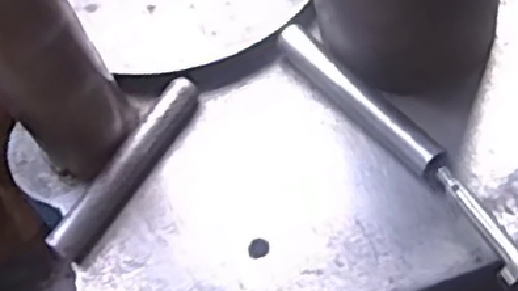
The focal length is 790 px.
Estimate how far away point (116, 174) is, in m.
0.523
